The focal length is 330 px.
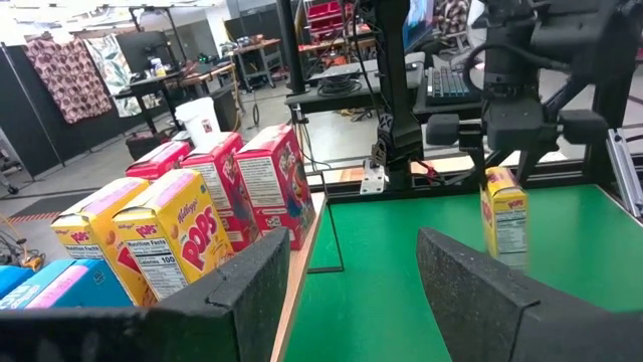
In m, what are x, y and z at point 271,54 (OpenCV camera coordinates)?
(-0.834, -2.049, 5.146)

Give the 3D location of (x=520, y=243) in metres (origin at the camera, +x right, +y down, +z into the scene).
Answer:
(0.257, 0.078, 0.422)

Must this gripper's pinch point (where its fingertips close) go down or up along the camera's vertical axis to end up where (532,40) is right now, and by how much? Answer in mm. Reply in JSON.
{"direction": "up", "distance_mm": 159}

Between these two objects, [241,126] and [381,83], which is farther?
[241,126]

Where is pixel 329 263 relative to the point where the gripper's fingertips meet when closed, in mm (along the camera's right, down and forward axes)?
(-2, 116, 441)

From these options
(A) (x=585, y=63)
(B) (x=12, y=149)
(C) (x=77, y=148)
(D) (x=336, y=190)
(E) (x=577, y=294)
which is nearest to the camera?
(A) (x=585, y=63)

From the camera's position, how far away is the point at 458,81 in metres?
1.09

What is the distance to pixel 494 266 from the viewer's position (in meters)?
0.07

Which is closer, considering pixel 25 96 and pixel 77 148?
pixel 25 96

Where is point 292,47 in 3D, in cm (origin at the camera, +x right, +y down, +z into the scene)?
(-10.2, -44.3, 105.5)

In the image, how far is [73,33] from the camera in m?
4.53

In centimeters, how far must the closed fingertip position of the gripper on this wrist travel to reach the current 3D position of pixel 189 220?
20.2

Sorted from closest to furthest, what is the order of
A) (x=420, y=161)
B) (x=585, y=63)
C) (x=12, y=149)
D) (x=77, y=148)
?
(x=585, y=63) → (x=420, y=161) → (x=12, y=149) → (x=77, y=148)

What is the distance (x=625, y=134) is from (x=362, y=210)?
0.48 metres

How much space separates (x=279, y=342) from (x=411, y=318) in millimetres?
230

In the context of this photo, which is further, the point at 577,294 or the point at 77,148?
the point at 77,148

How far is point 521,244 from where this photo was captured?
0.42 meters

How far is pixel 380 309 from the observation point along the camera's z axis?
448 mm

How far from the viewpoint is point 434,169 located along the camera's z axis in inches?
26.73

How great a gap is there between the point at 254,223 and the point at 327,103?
0.77m

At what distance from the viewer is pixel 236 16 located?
486.7cm

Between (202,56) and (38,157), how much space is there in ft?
8.34

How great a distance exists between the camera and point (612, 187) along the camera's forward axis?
572mm

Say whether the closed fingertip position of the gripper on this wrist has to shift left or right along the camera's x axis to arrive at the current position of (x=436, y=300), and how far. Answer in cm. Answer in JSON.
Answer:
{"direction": "right", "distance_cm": 2.2}

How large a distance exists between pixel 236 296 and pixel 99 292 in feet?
0.58

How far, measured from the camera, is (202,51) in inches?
185.03

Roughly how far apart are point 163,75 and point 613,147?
4.08 meters
